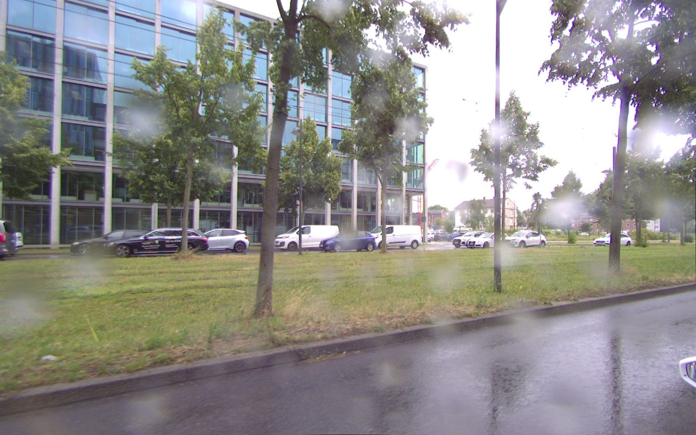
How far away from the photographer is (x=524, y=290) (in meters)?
7.17

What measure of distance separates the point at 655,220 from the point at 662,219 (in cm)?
99

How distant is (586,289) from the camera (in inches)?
287

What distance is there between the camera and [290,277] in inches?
353

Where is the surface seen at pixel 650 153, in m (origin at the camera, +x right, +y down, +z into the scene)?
(27.90, -5.94, 33.22)

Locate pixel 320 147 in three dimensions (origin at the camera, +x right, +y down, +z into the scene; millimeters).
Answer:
(-2482, -5813, 29707)

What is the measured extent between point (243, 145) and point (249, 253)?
468 cm

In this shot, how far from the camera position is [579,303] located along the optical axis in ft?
21.5

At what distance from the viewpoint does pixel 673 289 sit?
337 inches

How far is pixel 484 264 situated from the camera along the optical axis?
41.3 ft

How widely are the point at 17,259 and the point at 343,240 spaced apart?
53.3 feet

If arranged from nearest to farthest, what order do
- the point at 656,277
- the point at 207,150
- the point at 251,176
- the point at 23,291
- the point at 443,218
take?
1. the point at 23,291
2. the point at 656,277
3. the point at 207,150
4. the point at 251,176
5. the point at 443,218

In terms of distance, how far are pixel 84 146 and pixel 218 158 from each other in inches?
962

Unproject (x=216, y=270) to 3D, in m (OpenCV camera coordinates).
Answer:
(-3.77, 1.36, 10.03)

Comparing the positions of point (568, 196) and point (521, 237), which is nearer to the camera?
point (521, 237)

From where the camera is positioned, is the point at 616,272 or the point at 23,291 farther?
the point at 616,272

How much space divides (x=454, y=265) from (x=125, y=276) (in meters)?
9.57

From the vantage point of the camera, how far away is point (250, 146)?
16171 mm

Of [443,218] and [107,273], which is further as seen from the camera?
[443,218]

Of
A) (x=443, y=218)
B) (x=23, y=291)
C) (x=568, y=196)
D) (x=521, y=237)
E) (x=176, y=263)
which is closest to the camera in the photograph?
(x=23, y=291)

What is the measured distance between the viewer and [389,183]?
48.9 metres

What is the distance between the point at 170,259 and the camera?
44.2ft

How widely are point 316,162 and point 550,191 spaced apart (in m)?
37.3
